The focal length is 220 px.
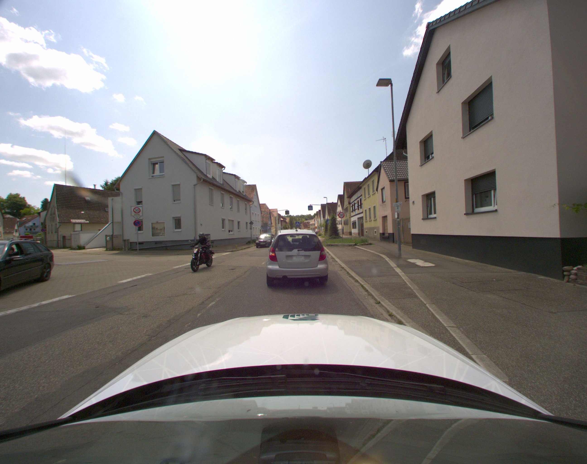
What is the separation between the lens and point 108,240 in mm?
22945

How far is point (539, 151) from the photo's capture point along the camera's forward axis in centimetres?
531

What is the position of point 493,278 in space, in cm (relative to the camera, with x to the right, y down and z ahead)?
(483, 116, 542)

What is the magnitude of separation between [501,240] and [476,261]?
4.23ft

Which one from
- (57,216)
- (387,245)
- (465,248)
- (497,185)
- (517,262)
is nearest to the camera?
(517,262)

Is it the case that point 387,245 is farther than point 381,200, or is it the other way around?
point 381,200

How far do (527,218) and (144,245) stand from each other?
2616 centimetres

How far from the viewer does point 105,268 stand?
9.96 metres

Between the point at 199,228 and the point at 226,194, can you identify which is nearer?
the point at 199,228

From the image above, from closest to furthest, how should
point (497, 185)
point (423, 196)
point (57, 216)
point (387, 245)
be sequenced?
1. point (497, 185)
2. point (423, 196)
3. point (387, 245)
4. point (57, 216)

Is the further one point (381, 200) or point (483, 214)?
point (381, 200)

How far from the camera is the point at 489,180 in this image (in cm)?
723

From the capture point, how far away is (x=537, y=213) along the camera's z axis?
541 cm

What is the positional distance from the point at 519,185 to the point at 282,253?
6626mm

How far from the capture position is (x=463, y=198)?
26.9ft

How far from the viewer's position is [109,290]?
6.02 metres

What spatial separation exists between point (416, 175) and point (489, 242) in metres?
6.08

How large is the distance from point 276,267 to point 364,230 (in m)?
25.5

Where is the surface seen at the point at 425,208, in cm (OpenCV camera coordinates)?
(676, -118, 1161)

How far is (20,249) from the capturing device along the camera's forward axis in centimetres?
699

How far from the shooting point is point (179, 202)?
2039cm

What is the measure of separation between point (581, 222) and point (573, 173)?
43.4 inches

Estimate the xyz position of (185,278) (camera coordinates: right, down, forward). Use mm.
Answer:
(-3793, 1583, 7402)
